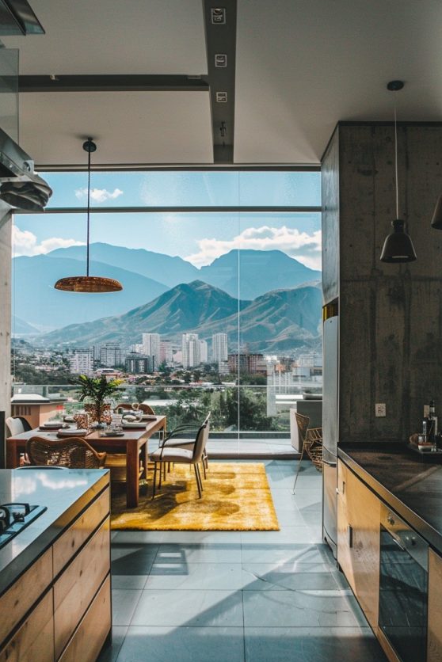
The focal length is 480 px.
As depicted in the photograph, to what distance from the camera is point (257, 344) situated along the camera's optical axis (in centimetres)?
718

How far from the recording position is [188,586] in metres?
3.03

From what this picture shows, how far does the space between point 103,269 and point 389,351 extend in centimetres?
521

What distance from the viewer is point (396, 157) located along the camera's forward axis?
3506 millimetres

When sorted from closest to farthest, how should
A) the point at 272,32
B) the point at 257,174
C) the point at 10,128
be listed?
the point at 10,128 → the point at 272,32 → the point at 257,174

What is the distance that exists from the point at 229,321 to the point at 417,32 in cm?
492

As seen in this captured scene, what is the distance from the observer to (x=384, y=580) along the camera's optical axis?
214 cm

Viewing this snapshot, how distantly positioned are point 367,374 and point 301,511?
1.80 m

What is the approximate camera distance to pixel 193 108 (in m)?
3.67

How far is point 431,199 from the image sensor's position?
11.4ft

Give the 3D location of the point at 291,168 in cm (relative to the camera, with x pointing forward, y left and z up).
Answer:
(560, -81, 185)

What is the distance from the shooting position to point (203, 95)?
346 centimetres

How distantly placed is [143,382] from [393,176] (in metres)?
4.72

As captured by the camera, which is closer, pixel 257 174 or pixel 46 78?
pixel 46 78

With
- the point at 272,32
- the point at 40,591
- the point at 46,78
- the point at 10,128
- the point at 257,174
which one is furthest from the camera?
the point at 257,174

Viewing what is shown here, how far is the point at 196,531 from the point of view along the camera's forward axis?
13.1ft

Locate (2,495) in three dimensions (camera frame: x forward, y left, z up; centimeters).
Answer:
(193, 88, -66)

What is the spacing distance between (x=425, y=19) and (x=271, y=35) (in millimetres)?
804

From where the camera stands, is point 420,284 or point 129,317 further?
point 129,317

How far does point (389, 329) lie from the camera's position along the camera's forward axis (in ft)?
11.3

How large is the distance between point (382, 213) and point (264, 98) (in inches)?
45.1

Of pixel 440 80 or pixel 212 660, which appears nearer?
pixel 212 660

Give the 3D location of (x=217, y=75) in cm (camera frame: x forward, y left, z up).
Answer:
(319, 2, 164)
